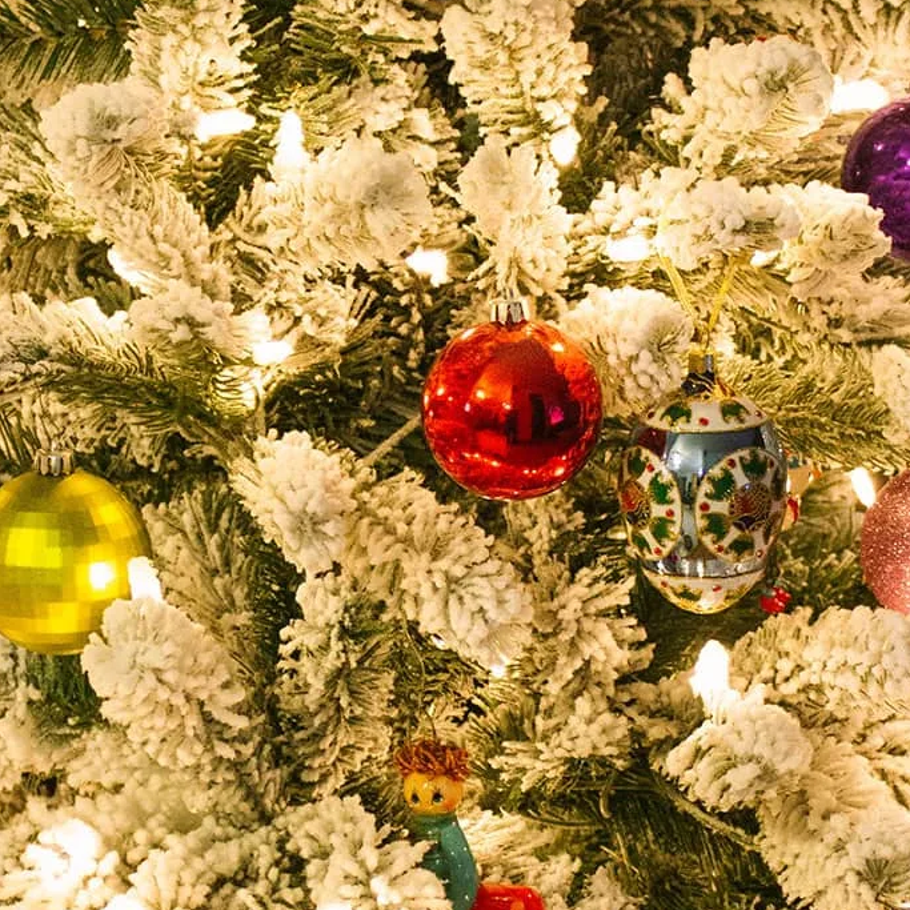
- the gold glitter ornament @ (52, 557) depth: 977 millimeters
